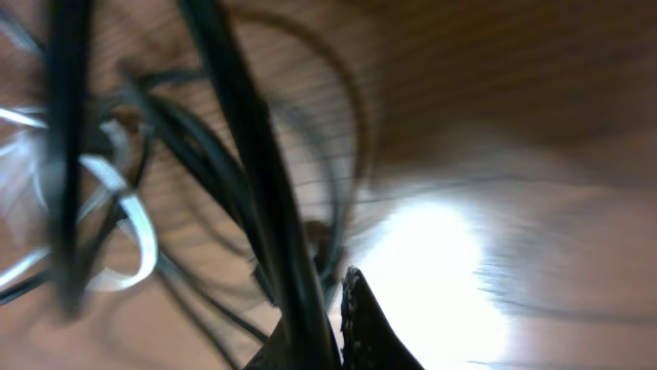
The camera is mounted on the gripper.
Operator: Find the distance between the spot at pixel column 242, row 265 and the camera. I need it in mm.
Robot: About 157 millimeters.
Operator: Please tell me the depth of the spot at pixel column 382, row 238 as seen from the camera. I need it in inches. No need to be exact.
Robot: Its depth is about 5 inches.
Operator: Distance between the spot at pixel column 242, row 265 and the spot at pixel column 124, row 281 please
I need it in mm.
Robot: Close to 81 millimeters.
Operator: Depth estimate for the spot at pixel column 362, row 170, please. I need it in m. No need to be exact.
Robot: Looks like 0.12 meters.
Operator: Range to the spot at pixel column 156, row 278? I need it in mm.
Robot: 177 millimeters.
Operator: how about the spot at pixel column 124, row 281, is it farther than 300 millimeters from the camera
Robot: No
